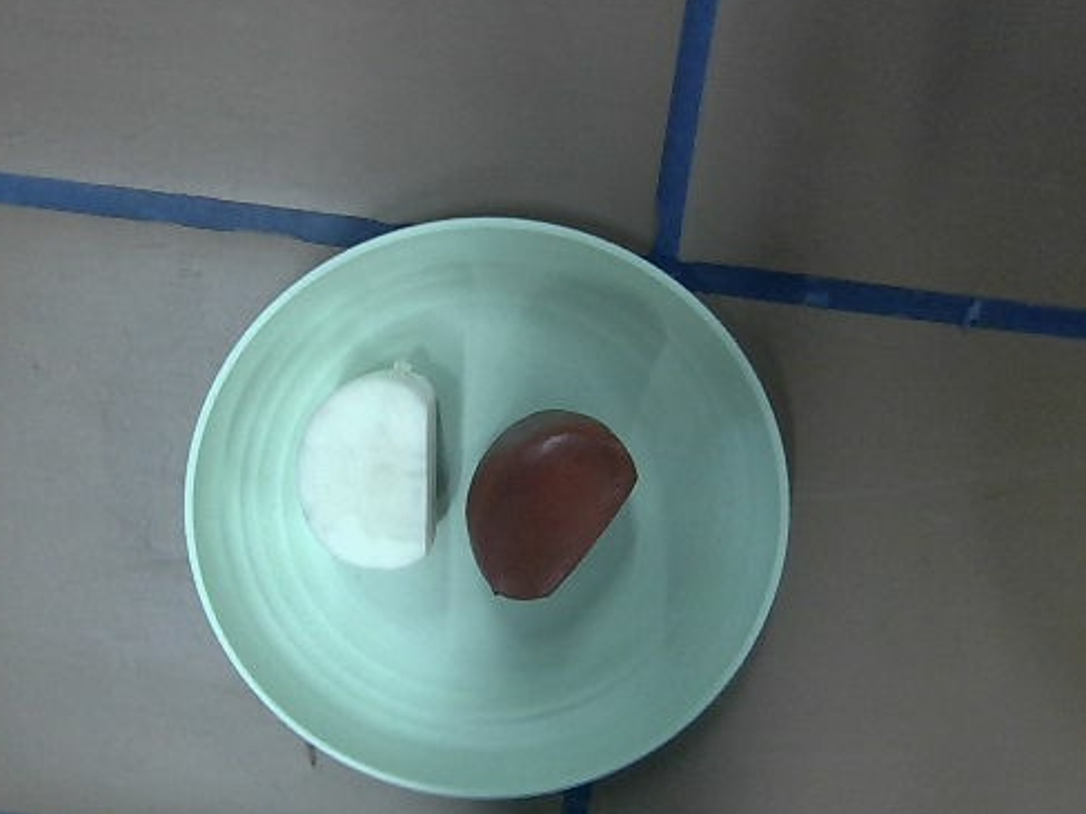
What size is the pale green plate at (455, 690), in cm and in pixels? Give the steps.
Real size ≈ 19.9 cm
Opposite edges: (185, 507), (786, 507)
Size in pixels = 786 − 185 = 601 px
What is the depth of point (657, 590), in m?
0.37
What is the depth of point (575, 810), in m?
0.40
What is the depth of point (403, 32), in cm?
32.8
